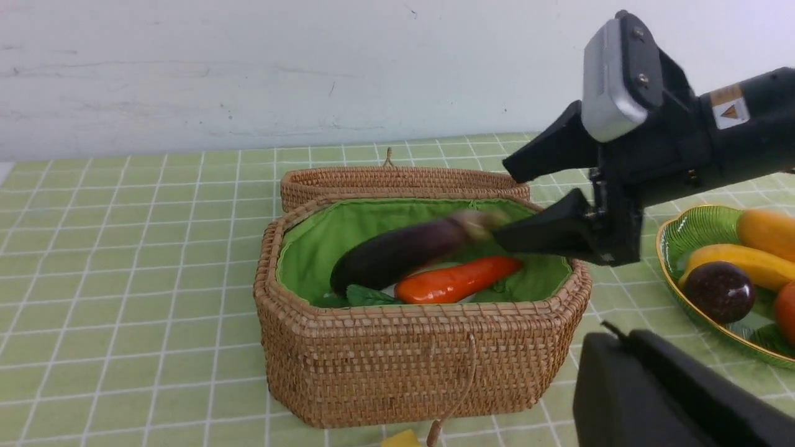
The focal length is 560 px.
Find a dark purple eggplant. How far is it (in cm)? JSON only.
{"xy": [397, 251], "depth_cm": 49.0}
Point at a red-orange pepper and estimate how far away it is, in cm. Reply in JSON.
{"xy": [456, 279], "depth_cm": 51.2}
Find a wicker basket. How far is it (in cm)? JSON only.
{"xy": [422, 365], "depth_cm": 41.6}
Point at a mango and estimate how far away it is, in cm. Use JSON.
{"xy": [767, 230], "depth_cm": 62.1}
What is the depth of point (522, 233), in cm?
38.6
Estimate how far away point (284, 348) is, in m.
0.416
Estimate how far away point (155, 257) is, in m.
0.632
